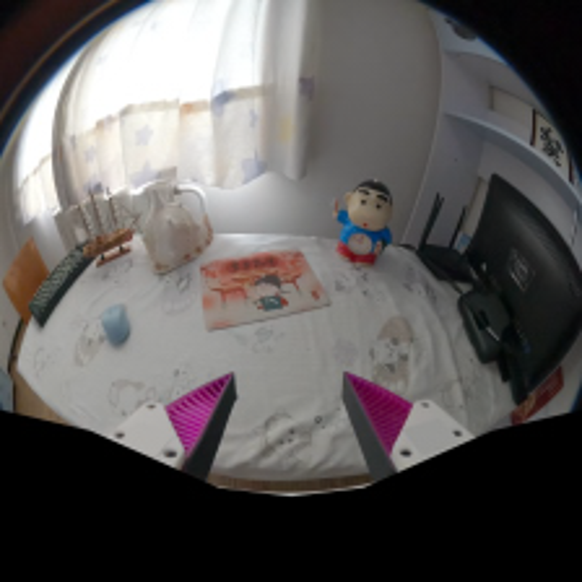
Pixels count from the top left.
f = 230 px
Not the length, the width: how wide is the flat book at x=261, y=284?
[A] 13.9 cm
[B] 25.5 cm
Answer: [B]
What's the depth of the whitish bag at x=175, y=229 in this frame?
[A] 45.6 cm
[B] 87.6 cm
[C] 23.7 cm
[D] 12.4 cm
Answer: [A]
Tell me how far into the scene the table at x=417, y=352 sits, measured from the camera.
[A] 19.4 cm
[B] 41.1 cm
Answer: [B]
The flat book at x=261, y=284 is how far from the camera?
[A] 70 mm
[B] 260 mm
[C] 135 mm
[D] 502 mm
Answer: [D]
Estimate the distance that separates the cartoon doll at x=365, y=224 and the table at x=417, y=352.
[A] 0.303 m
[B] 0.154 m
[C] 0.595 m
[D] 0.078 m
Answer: [A]
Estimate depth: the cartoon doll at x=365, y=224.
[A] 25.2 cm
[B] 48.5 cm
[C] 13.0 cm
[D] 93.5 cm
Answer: [B]
